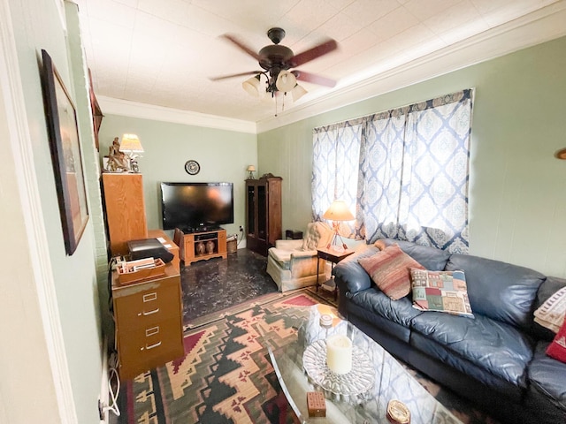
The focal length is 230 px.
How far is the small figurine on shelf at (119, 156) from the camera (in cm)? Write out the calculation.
Endpoints: (117, 137), (117, 171)
Real size ~ 37.0 cm
Size in pixels = 171 - 137 = 34 px
Distance = focal length * real size / size in pixels = 230 * 37.0 / 34 = 250.3 cm
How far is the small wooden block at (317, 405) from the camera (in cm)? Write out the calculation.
Endpoints: (316, 391), (316, 417)
Real size ~ 12.5 cm
Size in pixels = 417 - 391 = 26 px
Distance = focal length * real size / size in pixels = 230 * 12.5 / 26 = 110.6 cm
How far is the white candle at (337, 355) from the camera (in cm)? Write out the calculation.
Endpoints: (339, 334), (339, 375)
Real size ~ 22.1 cm
Size in pixels = 375 - 334 = 41 px
Distance = focal length * real size / size in pixels = 230 * 22.1 / 41 = 124.0 cm
